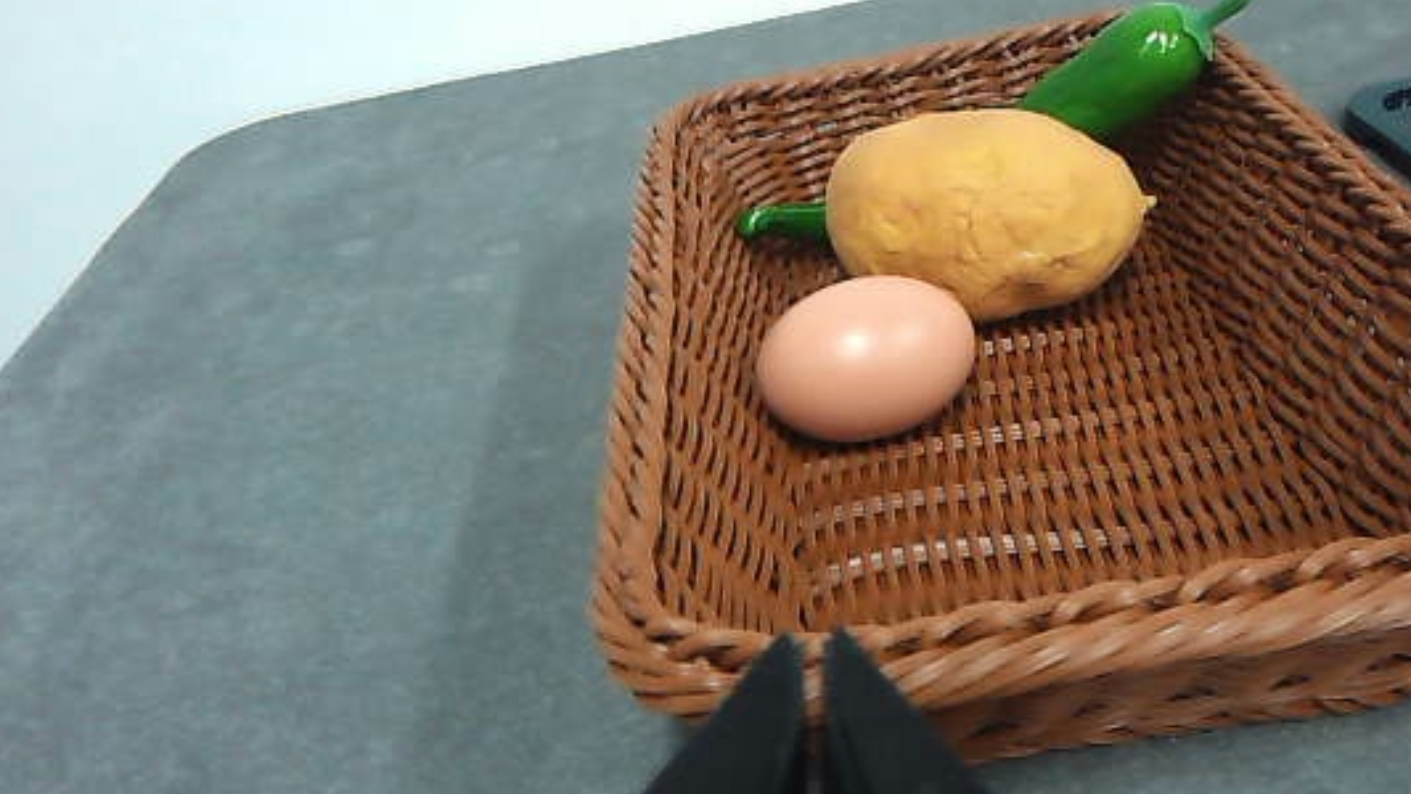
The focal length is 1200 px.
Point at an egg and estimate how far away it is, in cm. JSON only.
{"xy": [866, 353], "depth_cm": 30.7}
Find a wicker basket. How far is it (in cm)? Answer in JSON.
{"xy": [718, 461], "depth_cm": 28.3}
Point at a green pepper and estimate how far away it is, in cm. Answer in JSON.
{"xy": [1118, 67], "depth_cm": 38.1}
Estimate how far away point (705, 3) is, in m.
0.70
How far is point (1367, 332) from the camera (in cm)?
28.6
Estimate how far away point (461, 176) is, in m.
0.58
